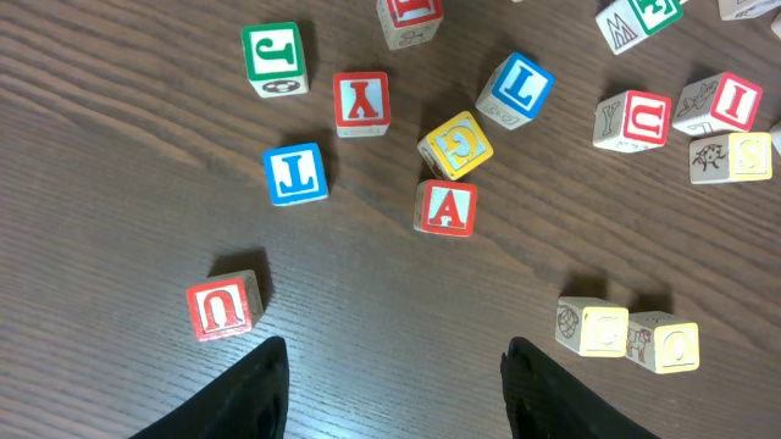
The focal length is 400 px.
If this shot were displayed mirrored, like a selfie preview, is the blue-lettered wooden cube near (291, 162) on the right or left of the yellow picture cube near (663, 335)?
Answer: right
Viewing this photo upside down, on which side of the blue-lettered wooden cube near (291, 162) does the yellow picture cube near (663, 335) appear: left or right?
Answer: left
If y coordinates were measured upward from the bottom edge of the photo, which of the yellow picture cube near (663, 335) or the blue-lettered wooden cube near (291, 162) would have the larger y?
Answer: the blue-lettered wooden cube
